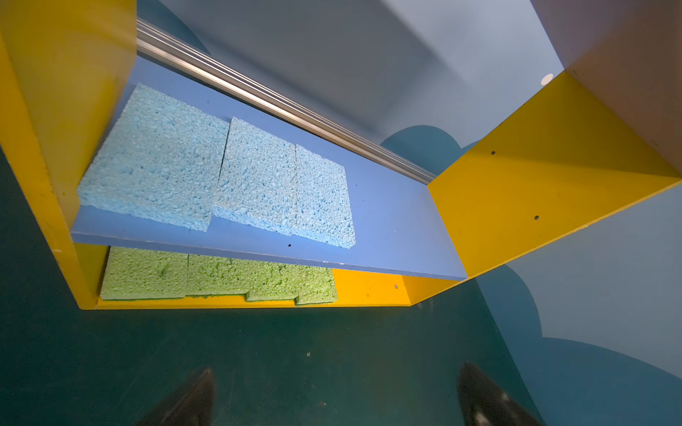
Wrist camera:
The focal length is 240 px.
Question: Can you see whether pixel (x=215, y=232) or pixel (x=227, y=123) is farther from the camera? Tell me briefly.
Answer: Farther: pixel (x=227, y=123)

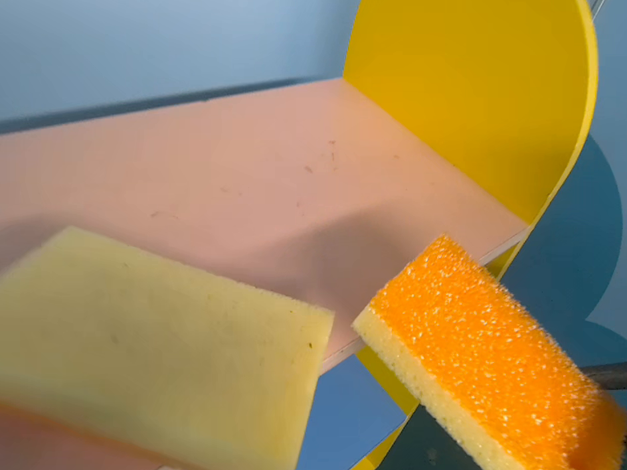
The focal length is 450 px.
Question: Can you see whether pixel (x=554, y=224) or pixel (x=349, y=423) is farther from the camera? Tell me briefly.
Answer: Farther: pixel (x=554, y=224)

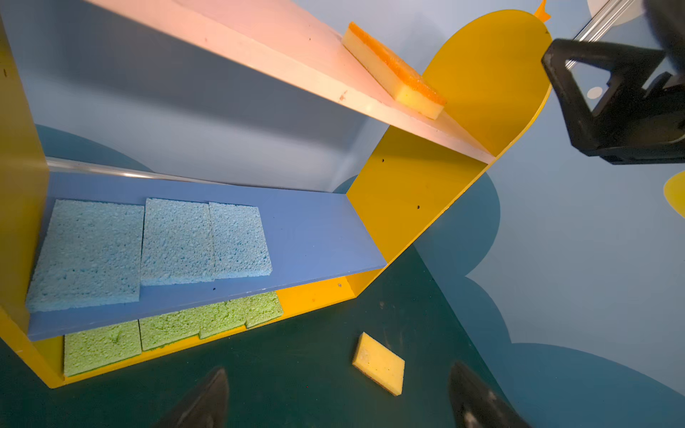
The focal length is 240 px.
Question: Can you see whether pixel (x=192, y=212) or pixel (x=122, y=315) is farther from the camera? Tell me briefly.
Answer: Farther: pixel (x=192, y=212)

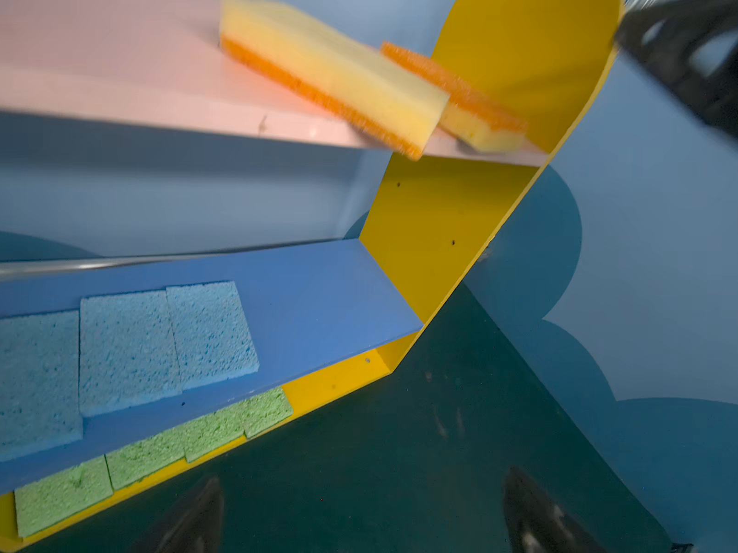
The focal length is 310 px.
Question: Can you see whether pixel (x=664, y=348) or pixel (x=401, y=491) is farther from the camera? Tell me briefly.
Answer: Farther: pixel (x=664, y=348)

